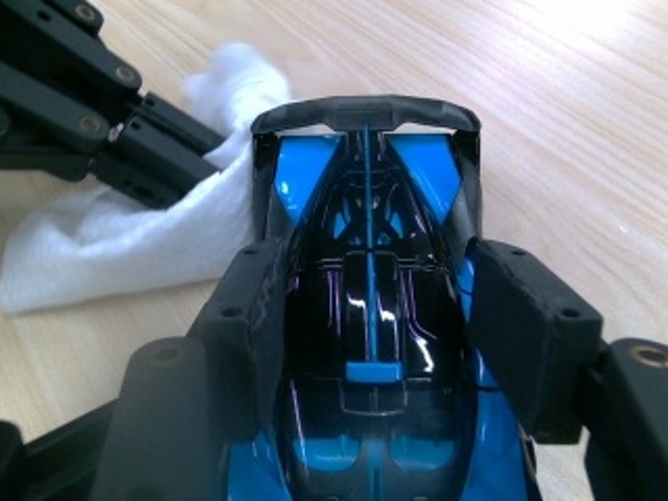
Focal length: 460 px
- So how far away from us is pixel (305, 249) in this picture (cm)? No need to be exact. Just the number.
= 11
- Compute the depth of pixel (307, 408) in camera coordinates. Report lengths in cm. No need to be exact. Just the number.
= 10
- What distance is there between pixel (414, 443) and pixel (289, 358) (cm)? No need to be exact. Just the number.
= 3
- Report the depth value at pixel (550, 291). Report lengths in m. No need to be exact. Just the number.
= 0.07
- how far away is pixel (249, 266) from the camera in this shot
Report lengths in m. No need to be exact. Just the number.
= 0.08
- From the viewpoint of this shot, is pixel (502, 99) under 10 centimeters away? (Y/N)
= N.
